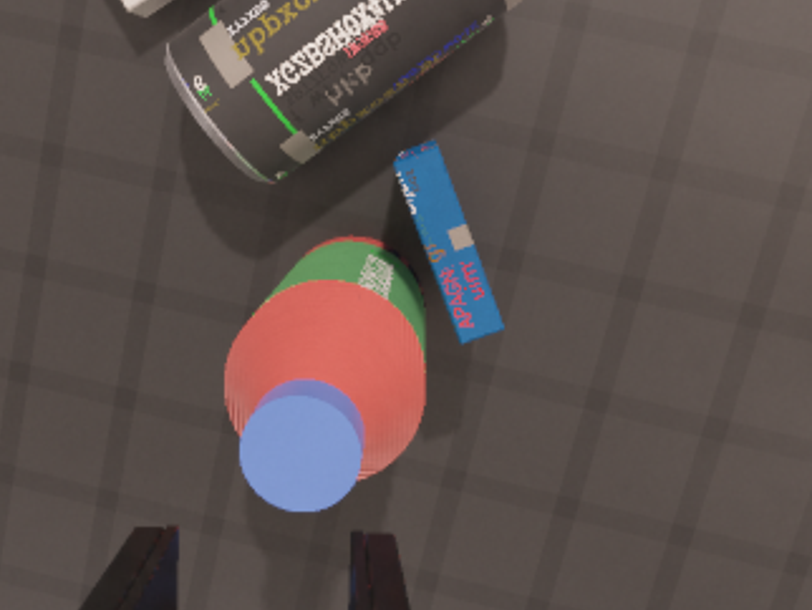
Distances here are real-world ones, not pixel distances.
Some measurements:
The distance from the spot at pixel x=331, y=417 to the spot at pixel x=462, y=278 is 8.8 centimetres.
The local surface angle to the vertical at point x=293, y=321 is 29°.
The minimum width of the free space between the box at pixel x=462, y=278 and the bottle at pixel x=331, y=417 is 1.1 centimetres.
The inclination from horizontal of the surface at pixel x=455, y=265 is 0°.
